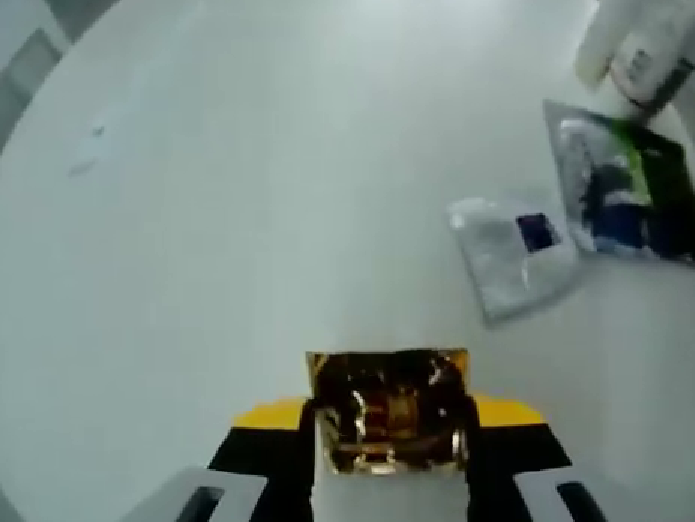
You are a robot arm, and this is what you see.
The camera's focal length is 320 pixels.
Depth check: which is nearer the camera, pixel (263, 318) or pixel (203, 192)?
1) pixel (203, 192)
2) pixel (263, 318)
2) pixel (263, 318)
In the actual world, pixel (422, 383) is how far from pixel (203, 192)?
1) 29.7 cm
2) 16.4 cm
2) 16.4 cm
How far away does pixel (586, 254) sit from the point where this was shot?
1) 3.6 cm
2) 14.0 cm
3) 7.1 cm
2) 14.0 cm
